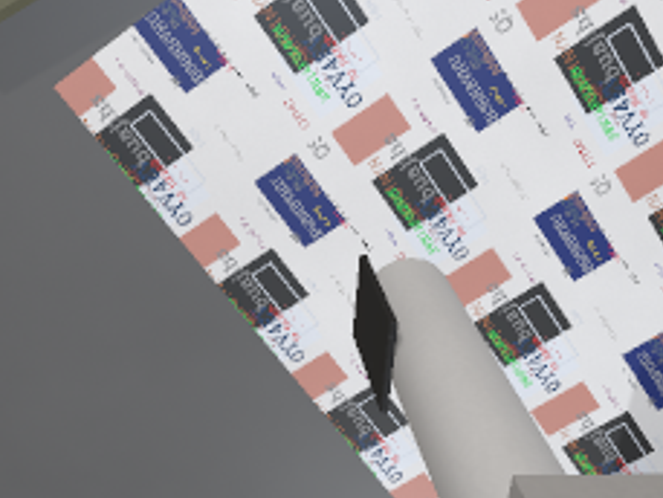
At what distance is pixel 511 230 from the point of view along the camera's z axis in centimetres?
26.2

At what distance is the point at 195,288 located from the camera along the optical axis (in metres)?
0.254

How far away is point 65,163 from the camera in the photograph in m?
0.233

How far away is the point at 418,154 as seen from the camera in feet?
0.814

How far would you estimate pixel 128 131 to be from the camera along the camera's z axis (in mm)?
232

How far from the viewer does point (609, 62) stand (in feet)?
0.808

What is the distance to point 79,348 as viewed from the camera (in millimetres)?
256
